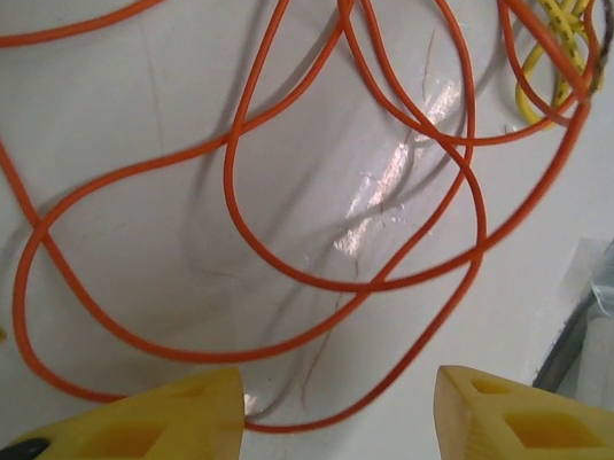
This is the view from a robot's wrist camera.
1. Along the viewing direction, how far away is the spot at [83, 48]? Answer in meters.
~0.087 meters
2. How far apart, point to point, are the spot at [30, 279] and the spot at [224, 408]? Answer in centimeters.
~4.6 centimeters
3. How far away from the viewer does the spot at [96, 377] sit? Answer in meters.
~0.097 meters
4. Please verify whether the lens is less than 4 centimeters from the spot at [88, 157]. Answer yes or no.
No
